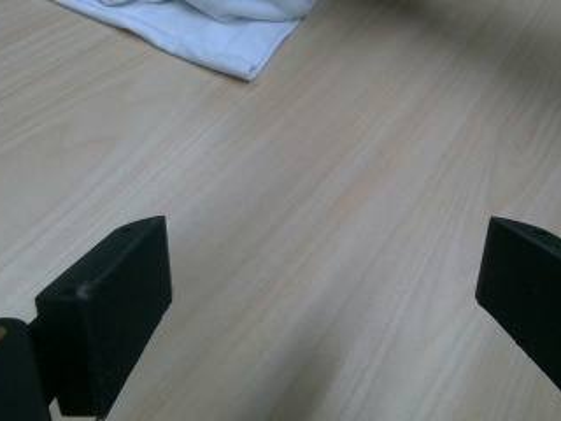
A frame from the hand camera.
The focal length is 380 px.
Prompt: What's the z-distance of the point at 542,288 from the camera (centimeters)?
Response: About 7.6 cm

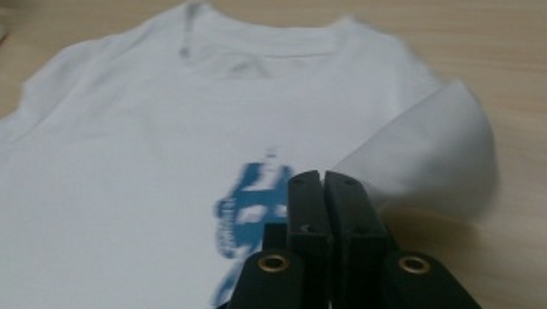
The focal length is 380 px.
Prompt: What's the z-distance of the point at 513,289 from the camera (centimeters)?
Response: About 12.9 cm

